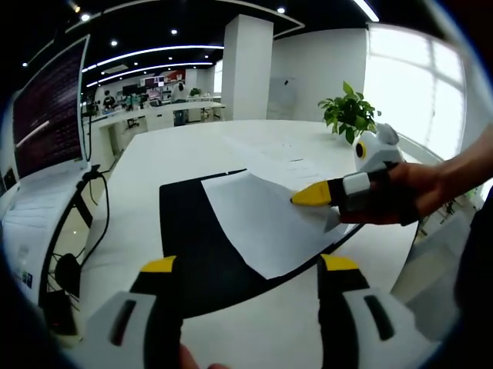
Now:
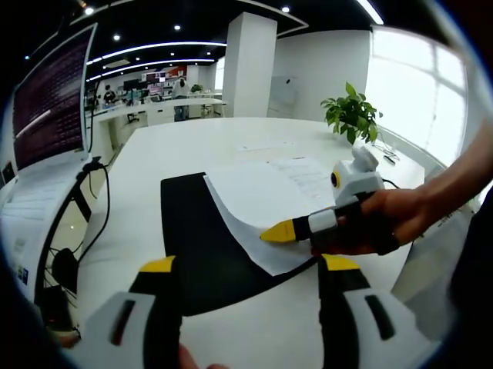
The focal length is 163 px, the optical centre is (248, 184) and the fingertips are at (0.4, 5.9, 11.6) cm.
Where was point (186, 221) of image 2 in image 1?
[184, 225]
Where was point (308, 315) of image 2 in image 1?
[307, 316]
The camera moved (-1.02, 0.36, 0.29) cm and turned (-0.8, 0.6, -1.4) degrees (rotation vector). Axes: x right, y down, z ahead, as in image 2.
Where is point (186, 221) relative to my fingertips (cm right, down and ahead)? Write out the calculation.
Same point in image 1: (184, 225)
Lens distortion: small
With the camera's turn undone = (184, 225) rotated by (0.8, -0.6, 1.4) degrees = (181, 221)
Disparity in x = 181 - 186 = -5 px, too small to triangulate
Depth by eye ≈ 27.1 cm
Right of the camera ≈ -11.0 cm
Down from the camera ≈ 6.5 cm
From the fingertips = (right, down, depth) - fingertips = (-11.0, 6.5, 27.1) - (0.4, 5.9, 11.6) = (-11.4, 0.6, 15.5) cm
Would the fingertips close on that exact spot? no
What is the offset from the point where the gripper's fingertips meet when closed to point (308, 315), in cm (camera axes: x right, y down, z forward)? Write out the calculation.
Same point in image 1: (307, 316)
Lens distortion: too large to triangulate
Depth by eye ≈ 14.7 cm
Right of the camera ≈ 7.7 cm
Down from the camera ≈ 16.8 cm
From the fingertips = (right, down, depth) - fingertips = (7.7, 16.8, 14.7) - (0.4, 5.9, 11.6) = (7.3, 10.9, 3.1) cm
Would the fingertips close on that exact spot? no
